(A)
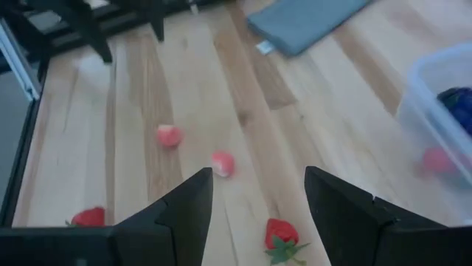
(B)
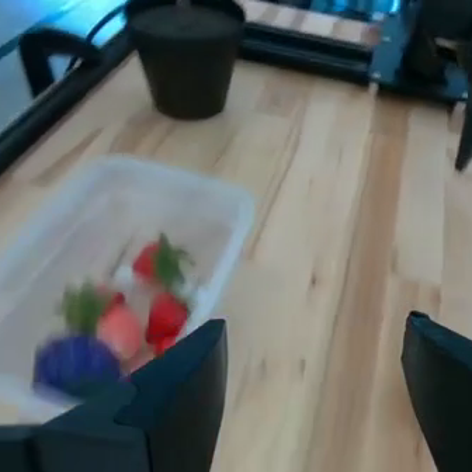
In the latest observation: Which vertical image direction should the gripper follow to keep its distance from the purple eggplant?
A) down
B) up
B) up

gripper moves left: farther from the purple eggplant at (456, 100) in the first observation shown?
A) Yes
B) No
A) Yes

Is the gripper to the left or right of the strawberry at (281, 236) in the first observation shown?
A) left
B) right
A) left

